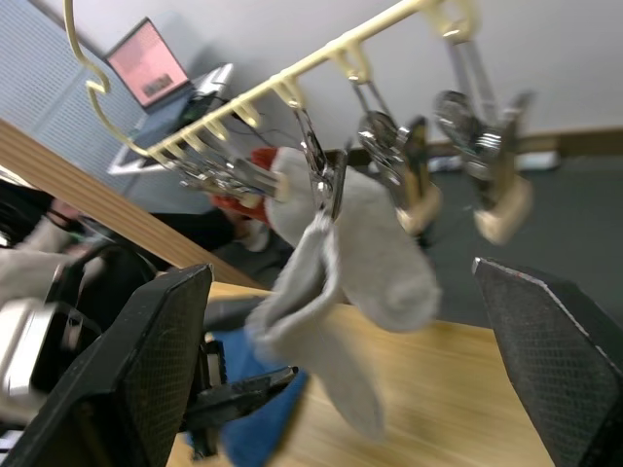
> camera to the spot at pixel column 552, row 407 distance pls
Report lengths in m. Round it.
About 0.07 meters
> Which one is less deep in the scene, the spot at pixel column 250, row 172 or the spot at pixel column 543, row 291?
The spot at pixel column 543, row 291
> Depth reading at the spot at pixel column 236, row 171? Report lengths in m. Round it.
About 0.26 meters
